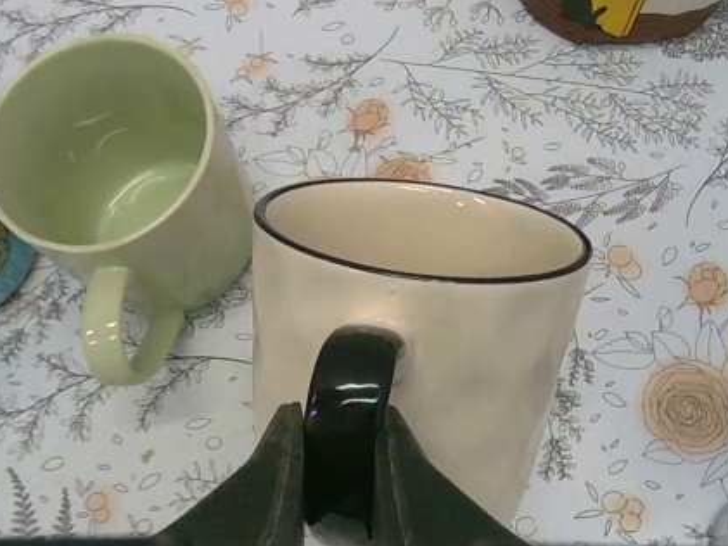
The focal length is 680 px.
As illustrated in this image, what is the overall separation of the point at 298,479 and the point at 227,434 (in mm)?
196

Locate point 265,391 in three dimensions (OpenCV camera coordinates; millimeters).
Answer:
(-25, 31, 173)

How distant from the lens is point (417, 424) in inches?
5.94

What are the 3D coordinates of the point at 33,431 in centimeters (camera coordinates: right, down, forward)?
(-14.7, 7.0, 29.3)

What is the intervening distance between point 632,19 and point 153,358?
262mm

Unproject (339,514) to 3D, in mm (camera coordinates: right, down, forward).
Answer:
(-4, 43, 119)

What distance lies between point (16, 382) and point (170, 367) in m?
0.072

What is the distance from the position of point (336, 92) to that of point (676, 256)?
178mm

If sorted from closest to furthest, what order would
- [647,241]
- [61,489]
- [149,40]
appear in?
[149,40] → [61,489] → [647,241]

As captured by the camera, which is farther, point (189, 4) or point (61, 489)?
point (189, 4)

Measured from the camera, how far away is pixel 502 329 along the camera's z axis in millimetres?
148

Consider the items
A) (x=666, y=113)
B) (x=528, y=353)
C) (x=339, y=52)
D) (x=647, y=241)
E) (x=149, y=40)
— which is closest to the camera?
(x=528, y=353)

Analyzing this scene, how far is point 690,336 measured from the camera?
0.950 ft

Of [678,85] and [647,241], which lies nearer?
[647,241]

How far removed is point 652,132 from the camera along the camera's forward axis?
12.85 inches

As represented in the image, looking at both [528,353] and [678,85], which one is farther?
[678,85]

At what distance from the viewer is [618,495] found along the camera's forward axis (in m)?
0.268

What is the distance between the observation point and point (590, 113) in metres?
0.333

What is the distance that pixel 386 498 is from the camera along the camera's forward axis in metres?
0.092

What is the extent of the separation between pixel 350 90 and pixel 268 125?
0.044 metres

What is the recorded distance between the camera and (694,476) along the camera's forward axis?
0.269 metres

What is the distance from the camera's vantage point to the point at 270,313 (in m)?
0.164

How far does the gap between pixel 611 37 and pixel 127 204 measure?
0.244 m
